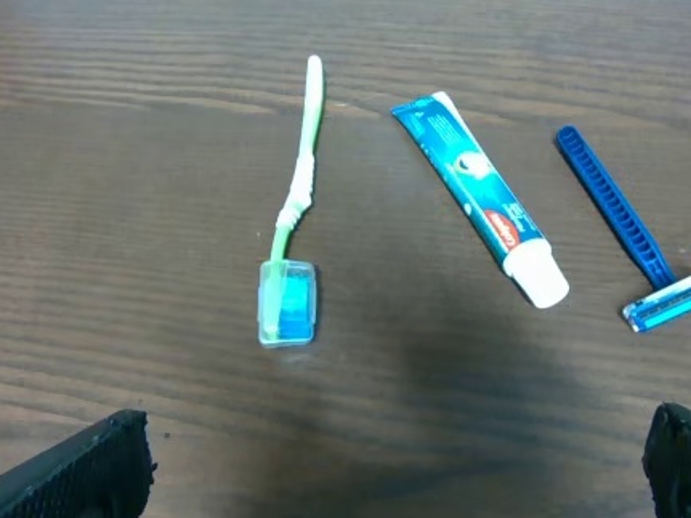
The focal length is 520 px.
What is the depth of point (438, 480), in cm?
18.7
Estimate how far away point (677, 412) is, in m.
0.086
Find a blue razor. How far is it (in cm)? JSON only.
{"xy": [683, 295], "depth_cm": 21.4}
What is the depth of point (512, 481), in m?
0.186
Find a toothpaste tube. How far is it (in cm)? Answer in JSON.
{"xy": [432, 121], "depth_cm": 26.9}
